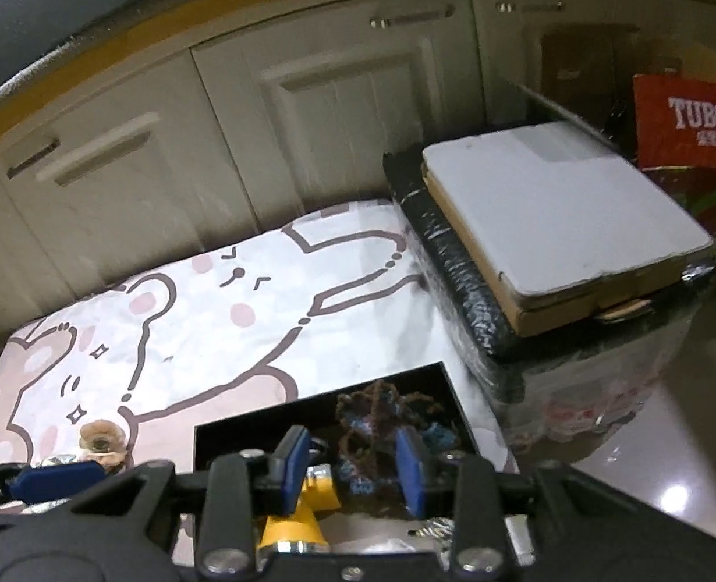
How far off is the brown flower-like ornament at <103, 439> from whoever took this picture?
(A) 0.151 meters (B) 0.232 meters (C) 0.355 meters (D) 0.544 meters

(C)

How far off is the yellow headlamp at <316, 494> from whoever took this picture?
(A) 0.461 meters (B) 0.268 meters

(B)

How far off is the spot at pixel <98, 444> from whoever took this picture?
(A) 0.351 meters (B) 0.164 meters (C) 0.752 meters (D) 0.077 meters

(A)

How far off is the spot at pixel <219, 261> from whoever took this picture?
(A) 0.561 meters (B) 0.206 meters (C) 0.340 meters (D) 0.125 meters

(A)

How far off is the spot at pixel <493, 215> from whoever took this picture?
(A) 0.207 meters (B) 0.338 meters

(B)

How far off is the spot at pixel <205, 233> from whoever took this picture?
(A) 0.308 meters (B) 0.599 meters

(B)

